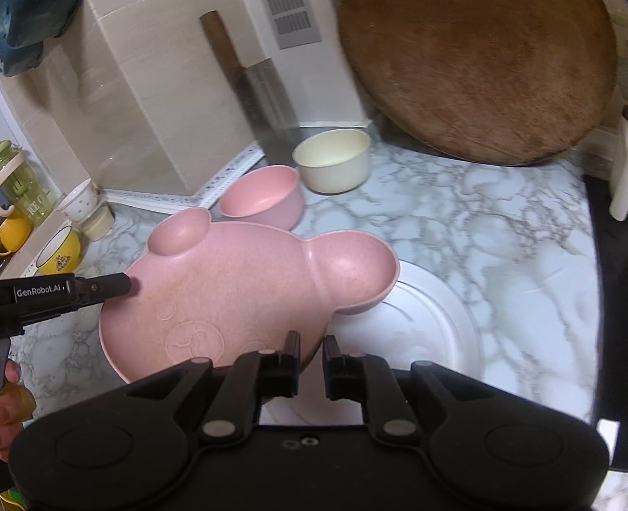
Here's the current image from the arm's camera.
Operator: which one closer to camera, point column 330, row 101 or the white plate at column 433, row 330?
A) point column 330, row 101
B) the white plate at column 433, row 330
Robot: B) the white plate at column 433, row 330
Operator: checking depth order, the pink mouse-shaped plate at column 235, row 289 or the marble worktop at column 462, row 219 nearer the camera?
A) the marble worktop
B) the pink mouse-shaped plate
Robot: B) the pink mouse-shaped plate
Operator: How much distance separates the camera from point column 461, row 104?
A) 0.176 meters
B) 0.347 meters
C) 0.686 meters
Robot: B) 0.347 meters
Operator: How far away from the viewer does point column 315, row 227 sit?
A) 0.400 meters
B) 0.816 meters
C) 0.572 meters
Robot: A) 0.400 meters
Operator: Find the distance between the round wooden board at column 474, row 70 and the camera.
A) 0.639 meters
B) 0.301 meters
Robot: B) 0.301 meters
Operator: What's the range from the camera to point column 507, row 180?
A) 0.711 meters
B) 0.367 meters
Robot: B) 0.367 meters
